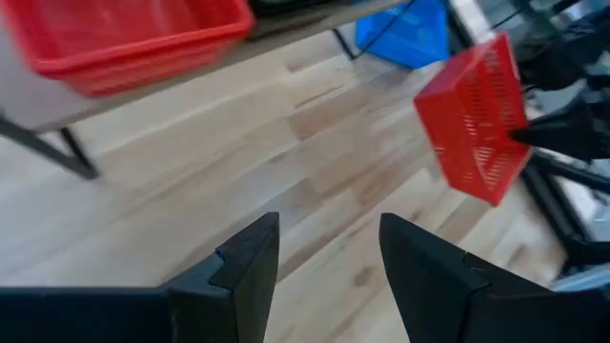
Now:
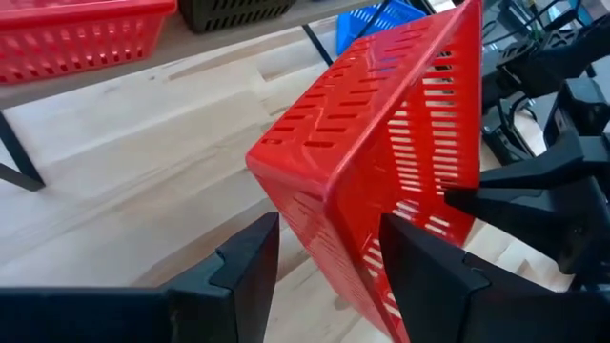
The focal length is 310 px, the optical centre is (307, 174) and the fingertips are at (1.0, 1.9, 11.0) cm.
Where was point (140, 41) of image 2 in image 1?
[210, 57]
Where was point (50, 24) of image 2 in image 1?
[147, 54]
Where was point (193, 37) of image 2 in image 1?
[246, 45]
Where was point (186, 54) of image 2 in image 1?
[238, 60]
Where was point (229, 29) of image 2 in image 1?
[277, 36]
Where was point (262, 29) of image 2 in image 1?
[304, 33]
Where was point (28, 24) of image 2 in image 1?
[131, 55]
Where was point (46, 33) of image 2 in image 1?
[141, 60]
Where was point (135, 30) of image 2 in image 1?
[210, 50]
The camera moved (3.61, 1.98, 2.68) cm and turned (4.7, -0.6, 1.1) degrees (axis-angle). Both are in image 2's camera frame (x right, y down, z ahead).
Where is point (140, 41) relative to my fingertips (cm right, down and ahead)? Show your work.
In image 1: (210, 57)
Lens distortion: small
With the camera's turn undone = (210, 57) rotated by (-4.7, 0.6, -1.1) degrees = (214, 87)
Shift in x = 214 - 140 = 74 px
Pixels from centre = 214 - 307 = -93 px
Depth = (focal length * move right - pixels from centre * move ahead) / shift = (310 * 3.61 - (-93) * 2.68) / 74 = (1119.1 - (-249.24)) / 74 = 1368.34 / 74 = 18.5 cm
Right of the camera = (x - centre x) * depth / focal length = (140 - 307) * 18.5 / 310 = -10.0 cm
Down from the camera = (y - centre y) * depth / focal length = (41 - 174) * 18.5 / 310 = -7.9 cm
From the fingertips = (right, down, depth) - fingertips = (-10.0, -7.9, 18.5) - (1.0, 1.9, 11.0) = (-11.0, -9.8, 7.5) cm
Would closing now pinch that exact spot? no
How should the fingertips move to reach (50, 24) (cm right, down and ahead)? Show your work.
In image 1: (147, 54)
Lens distortion: small
With the camera's turn undone = (147, 54) rotated by (-4.7, 0.6, -1.1) degrees = (153, 86)
Shift in x = 153 - 50 = 103 px
Pixels from centre = 153 - 307 = -154 px
Depth = (focal length * move right - pixels from centre * move ahead) / shift = (310 * 3.61 - (-154) * 2.68) / 103 = (1119.1 - (-412.72)) / 103 = 1531.82 / 103 = 14.9 cm
Right of the camera ≈ -12.5 cm
Down from the camera ≈ -7.3 cm
From the fingertips = (right, down, depth) - fingertips = (-12.5, -7.3, 14.9) - (1.0, 1.9, 11.0) = (-13.5, -9.2, 3.9) cm
Would closing now pinch that exact spot? no
